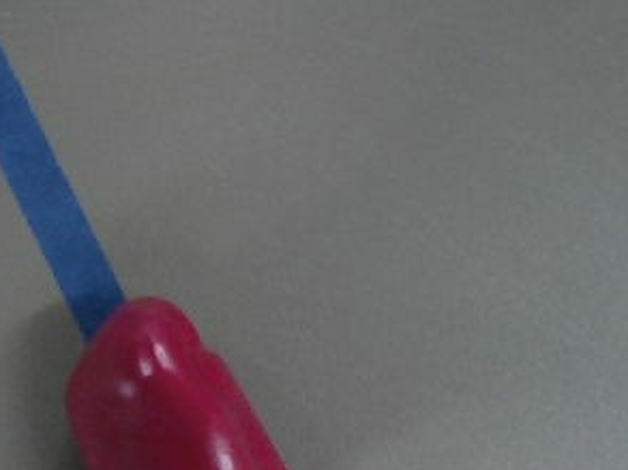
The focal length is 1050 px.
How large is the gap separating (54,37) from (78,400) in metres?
0.07

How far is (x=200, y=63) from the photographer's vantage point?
214 millimetres

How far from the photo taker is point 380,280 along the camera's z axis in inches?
8.25

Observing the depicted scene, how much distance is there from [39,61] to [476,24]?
88mm

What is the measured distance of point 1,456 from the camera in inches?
8.08

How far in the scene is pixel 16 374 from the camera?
0.21m

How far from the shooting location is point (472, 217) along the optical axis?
211 millimetres

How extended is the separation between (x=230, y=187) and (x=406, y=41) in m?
0.05

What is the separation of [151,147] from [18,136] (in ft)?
0.08

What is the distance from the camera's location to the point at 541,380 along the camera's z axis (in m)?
0.21

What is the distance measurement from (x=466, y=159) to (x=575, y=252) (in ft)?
0.10

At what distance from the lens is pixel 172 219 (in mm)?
210

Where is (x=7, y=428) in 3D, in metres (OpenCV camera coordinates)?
(-0.058, 0.037, 0.206)

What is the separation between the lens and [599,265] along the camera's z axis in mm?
210

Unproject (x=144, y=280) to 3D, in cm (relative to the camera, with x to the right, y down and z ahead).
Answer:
(-3.3, 0.9, 20.9)

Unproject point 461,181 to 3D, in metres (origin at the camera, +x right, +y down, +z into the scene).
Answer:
(0.030, -0.011, 0.212)

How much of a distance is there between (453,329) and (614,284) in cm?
3.4

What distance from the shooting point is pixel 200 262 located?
210 mm
